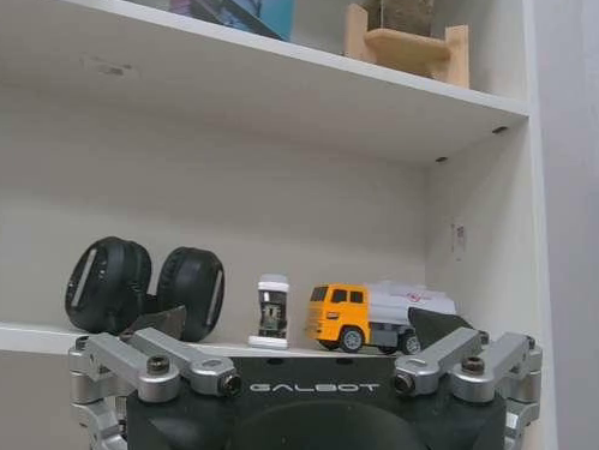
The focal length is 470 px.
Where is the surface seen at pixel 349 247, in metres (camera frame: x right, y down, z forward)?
(0.080, 0.037, 0.770)

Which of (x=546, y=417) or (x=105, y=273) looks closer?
(x=105, y=273)

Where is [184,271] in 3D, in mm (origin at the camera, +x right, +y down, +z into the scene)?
(-116, 47, 468)

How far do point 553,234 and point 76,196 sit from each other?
0.893 metres

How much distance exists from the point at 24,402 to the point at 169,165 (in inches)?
14.46

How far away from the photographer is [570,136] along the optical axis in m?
1.036

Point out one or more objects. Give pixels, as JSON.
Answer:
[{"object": "shelf", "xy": [300, 325]}]

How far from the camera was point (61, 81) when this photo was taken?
0.614 metres

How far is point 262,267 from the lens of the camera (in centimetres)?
71.7

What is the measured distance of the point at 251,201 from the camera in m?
0.727

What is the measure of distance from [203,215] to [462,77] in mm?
427

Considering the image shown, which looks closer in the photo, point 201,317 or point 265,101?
point 201,317

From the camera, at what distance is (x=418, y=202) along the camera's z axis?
0.829 metres

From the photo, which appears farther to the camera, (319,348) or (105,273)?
(319,348)

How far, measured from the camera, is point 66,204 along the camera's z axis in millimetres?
637

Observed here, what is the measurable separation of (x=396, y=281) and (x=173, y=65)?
481 millimetres

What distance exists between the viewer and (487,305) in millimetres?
656

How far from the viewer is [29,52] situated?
549 mm
